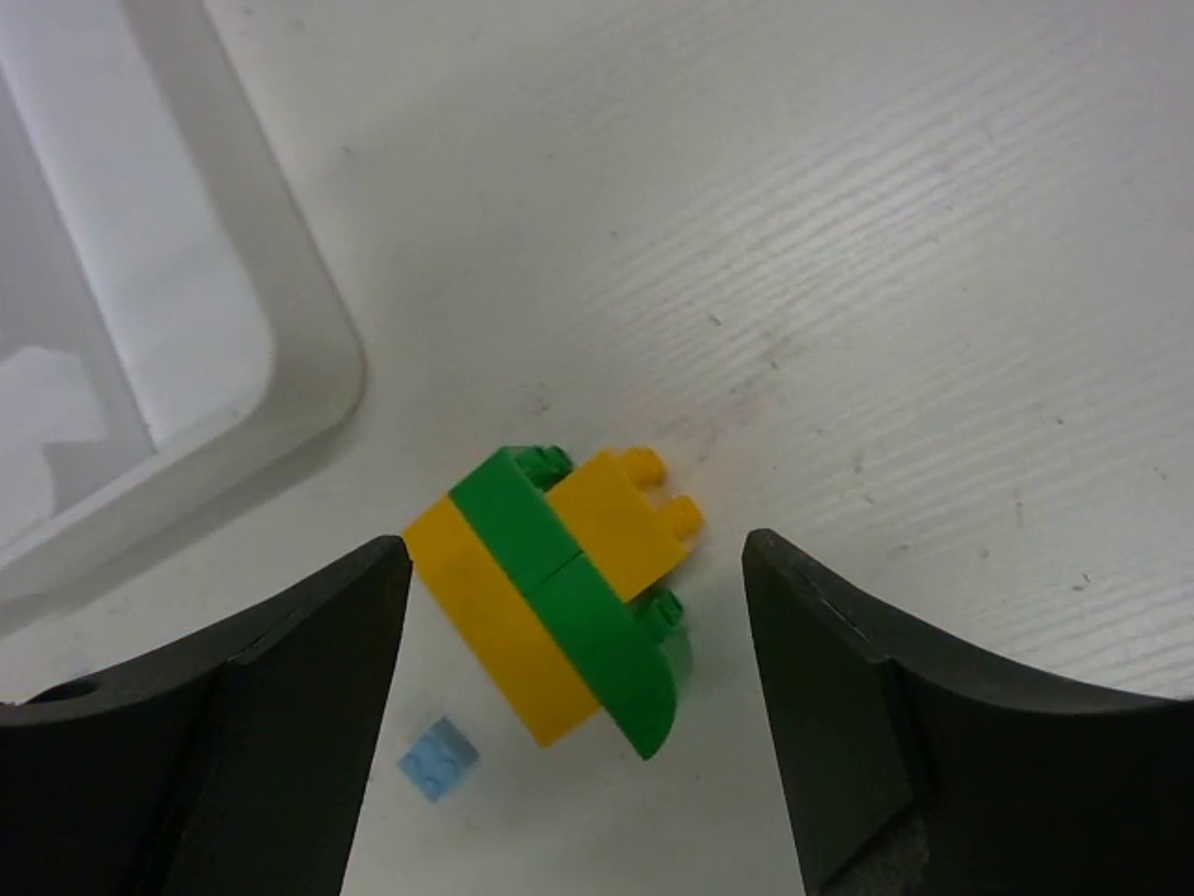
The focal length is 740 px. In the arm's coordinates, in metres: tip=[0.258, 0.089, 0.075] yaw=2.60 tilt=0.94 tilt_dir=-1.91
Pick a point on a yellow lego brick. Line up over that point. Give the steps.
Yellow lego brick: at (499, 626)
Where the gripper would land: (607, 538)
Error right in the image ≈ -0.027 m
Error up in the image ≈ -0.022 m
Image right, in the arm's axes = (cos(yaw), sin(yaw)) = (cos(2.60), sin(2.60)) = (-0.857, 0.516)
Image up, in the arm's axes = (-sin(yaw), cos(yaw)) = (-0.516, -0.857)
Move = error right × image right + error up × image up = -0.027 × (-0.857, 0.516) + (-0.022) × (-0.516, -0.857) = (0.034, 0.005) m
Target = tip + move = (0.258, 0.089) + (0.034, 0.005) = (0.292, 0.094) m
Distance to move = √(0.034² + 0.005²) = 0.034 m
Lined up before moving (within 0.02 m)? 0.034 ≥ 0.02, so no
